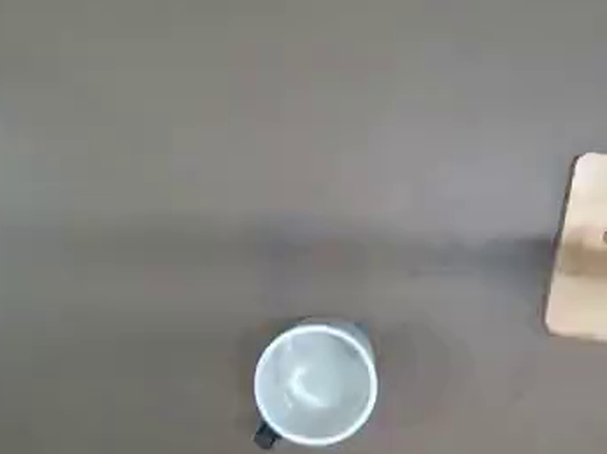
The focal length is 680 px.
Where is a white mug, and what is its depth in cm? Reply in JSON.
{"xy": [316, 372], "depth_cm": 60.3}
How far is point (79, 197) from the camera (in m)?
0.596
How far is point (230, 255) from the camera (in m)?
0.604
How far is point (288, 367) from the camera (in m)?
0.594
